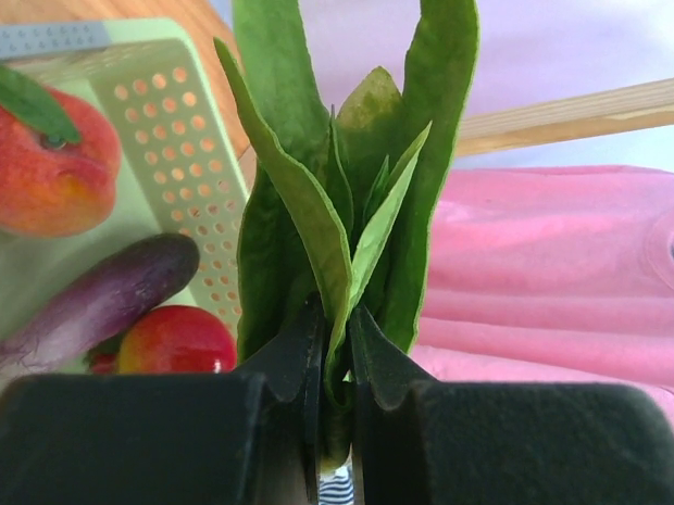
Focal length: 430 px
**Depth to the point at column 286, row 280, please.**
The depth is 14 centimeters.

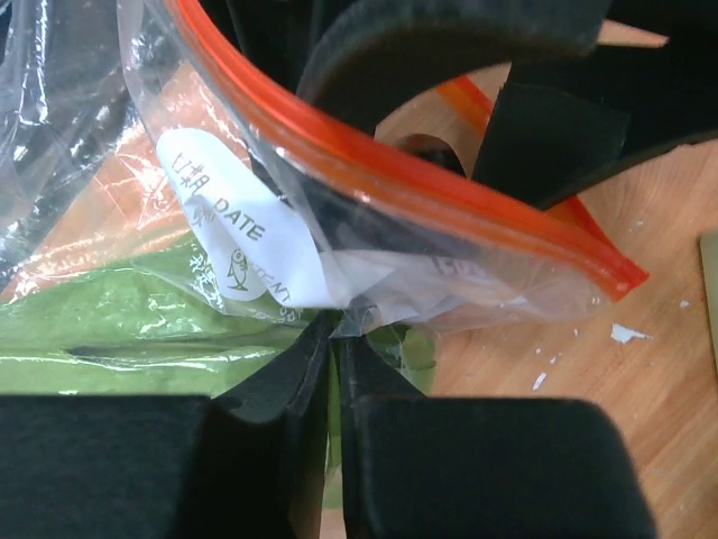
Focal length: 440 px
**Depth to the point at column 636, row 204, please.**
The depth is 19 centimeters.

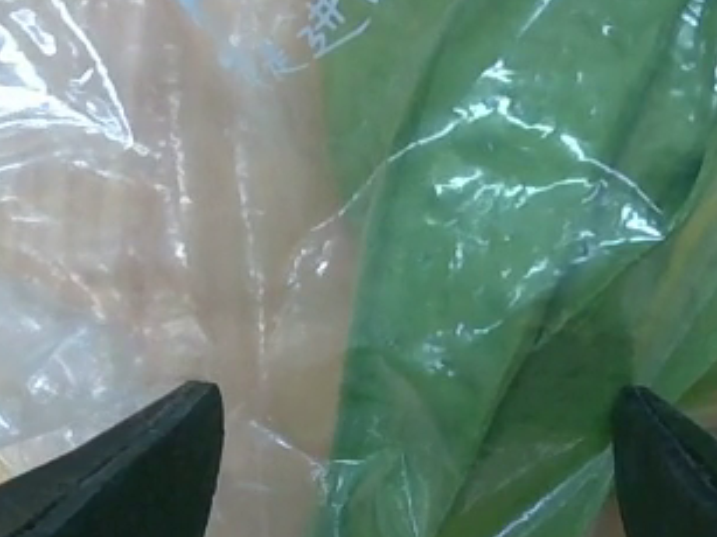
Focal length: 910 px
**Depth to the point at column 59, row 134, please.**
The depth is 18 centimeters.

